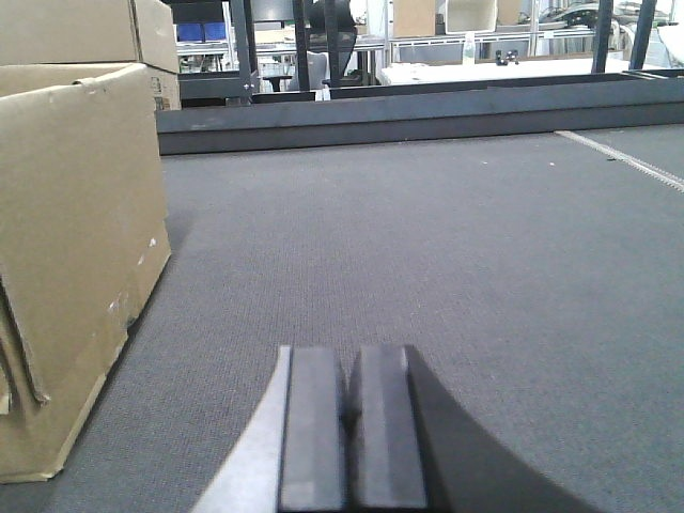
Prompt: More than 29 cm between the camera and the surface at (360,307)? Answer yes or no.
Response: yes

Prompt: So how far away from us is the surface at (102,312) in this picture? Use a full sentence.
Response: The surface at (102,312) has a depth from the camera of 36 cm.

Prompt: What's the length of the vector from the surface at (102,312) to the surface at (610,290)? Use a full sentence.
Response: From the surface at (102,312) to the surface at (610,290) it is 40 cm.

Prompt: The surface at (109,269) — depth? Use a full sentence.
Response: The distance from the camera to the surface at (109,269) is 38 cm.

